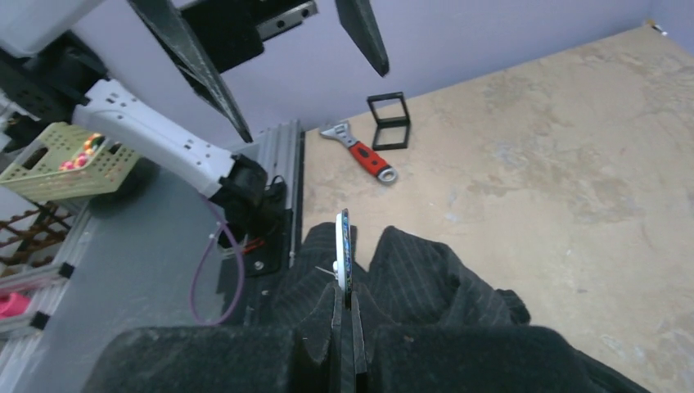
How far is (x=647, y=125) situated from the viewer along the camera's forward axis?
1.740ft

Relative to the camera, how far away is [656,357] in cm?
36.1

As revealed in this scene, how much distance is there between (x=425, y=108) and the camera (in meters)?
0.722

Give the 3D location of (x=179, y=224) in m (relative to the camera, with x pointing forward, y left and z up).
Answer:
(0.736, 0.362, -0.049)

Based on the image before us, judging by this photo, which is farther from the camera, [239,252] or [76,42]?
[239,252]

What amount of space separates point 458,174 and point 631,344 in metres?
0.316

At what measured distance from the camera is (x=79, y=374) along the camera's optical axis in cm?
3.0

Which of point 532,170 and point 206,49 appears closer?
point 206,49

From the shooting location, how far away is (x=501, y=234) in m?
0.500

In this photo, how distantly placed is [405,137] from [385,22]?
0.715 ft

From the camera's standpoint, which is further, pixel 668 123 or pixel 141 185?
pixel 141 185

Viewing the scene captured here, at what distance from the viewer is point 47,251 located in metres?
2.248

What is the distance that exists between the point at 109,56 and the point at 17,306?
1.771 ft

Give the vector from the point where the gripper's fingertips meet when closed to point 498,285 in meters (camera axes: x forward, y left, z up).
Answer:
(0.312, -0.191, -0.073)

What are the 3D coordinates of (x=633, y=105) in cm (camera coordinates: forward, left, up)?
(56.2, -45.0, 15.4)

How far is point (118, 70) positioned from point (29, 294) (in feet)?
1.689

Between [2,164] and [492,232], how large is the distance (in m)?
1.931

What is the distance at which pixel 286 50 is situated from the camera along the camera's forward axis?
27.52 inches

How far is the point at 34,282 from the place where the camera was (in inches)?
29.49

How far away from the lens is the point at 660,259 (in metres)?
0.415

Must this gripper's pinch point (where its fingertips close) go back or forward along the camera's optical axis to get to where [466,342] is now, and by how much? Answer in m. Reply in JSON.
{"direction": "back", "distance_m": 0.113}

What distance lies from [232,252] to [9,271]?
254.6 centimetres

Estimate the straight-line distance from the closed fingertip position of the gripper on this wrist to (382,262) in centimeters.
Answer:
26.8

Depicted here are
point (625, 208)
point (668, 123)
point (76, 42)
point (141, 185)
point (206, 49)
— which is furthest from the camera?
point (141, 185)

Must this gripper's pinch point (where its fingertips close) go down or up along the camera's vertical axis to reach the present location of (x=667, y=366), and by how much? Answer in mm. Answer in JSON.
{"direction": "down", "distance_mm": 131}

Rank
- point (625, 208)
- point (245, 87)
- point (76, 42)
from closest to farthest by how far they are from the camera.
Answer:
point (76, 42) < point (625, 208) < point (245, 87)

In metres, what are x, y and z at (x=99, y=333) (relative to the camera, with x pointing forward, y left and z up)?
(0.033, 0.024, -0.012)
